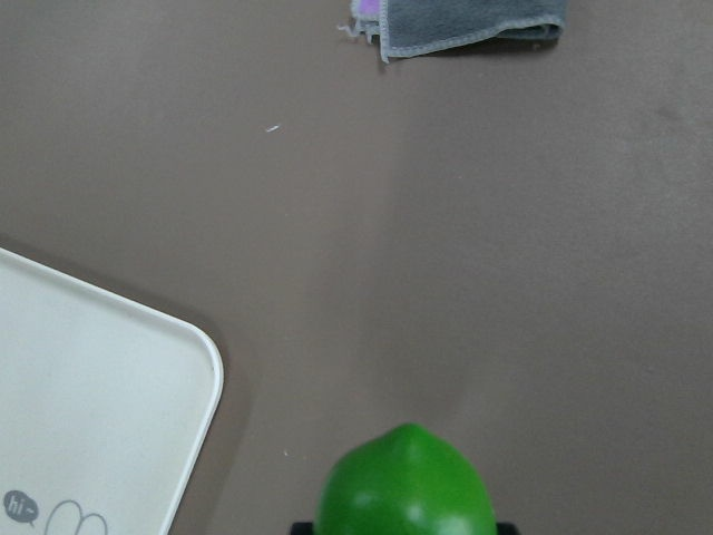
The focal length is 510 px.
- nearest to cam (point (692, 261)|point (81, 59)): point (692, 261)
- point (489, 518) camera depth: 14.0cm
- point (397, 203) depth: 30.0cm
- more distant of point (260, 48) / point (490, 213): point (260, 48)
- true distance point (490, 213) to point (489, 518): 17.8cm
- point (260, 48) / point (397, 203) distance: 15.3cm
- point (119, 321) camera range: 32.6cm
